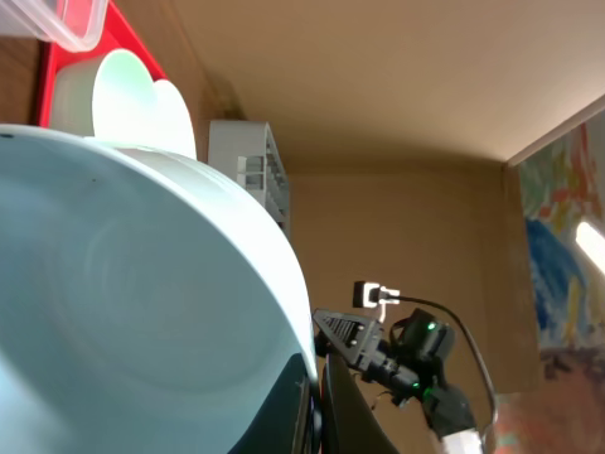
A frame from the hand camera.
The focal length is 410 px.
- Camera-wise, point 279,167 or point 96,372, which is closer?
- Point 96,372
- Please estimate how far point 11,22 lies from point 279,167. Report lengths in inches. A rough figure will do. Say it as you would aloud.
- Thirty-two inches
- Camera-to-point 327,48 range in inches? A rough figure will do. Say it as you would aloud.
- Twenty-five inches
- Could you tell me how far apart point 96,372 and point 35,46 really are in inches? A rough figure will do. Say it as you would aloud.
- Ten inches
